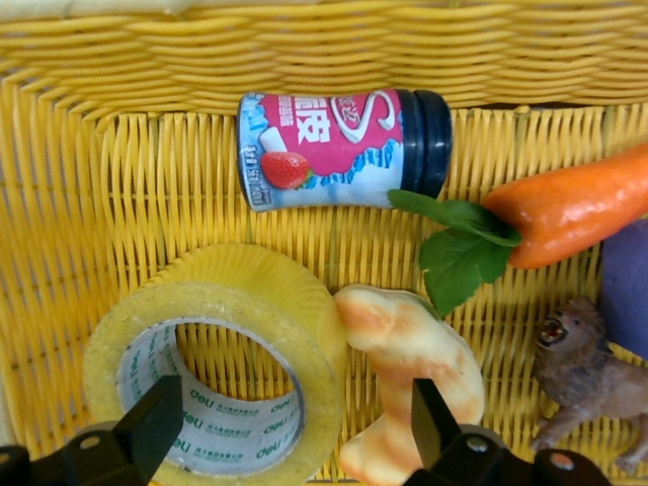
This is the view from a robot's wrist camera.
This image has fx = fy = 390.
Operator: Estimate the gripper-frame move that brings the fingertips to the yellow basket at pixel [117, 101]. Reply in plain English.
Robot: In the end effector's frame, the offset from the fingertips to the yellow basket at pixel [117, 101] is 8.1 centimetres to the left, 12.1 centimetres up and 2.3 centimetres forward.
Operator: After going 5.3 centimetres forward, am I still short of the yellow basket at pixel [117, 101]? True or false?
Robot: false
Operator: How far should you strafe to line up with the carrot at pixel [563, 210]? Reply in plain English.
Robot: The lateral offset of the carrot at pixel [563, 210] from the gripper fingertips is 10.8 centimetres to the right.
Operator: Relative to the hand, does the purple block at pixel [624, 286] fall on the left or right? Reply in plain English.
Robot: From the hand's current position, the purple block at pixel [624, 286] is to the right.
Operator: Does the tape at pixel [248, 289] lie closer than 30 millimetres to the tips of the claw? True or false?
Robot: false
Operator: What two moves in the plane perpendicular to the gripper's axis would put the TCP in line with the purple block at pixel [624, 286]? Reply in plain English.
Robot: The in-plane displacement from the gripper axis to the purple block at pixel [624, 286] amounts to 15.6 centimetres to the right and 3.6 centimetres up.
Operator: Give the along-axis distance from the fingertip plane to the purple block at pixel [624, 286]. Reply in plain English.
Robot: Projected onto the approach axis, the distance from the fingertips to the purple block at pixel [624, 286] comes to 2.8 centimetres.
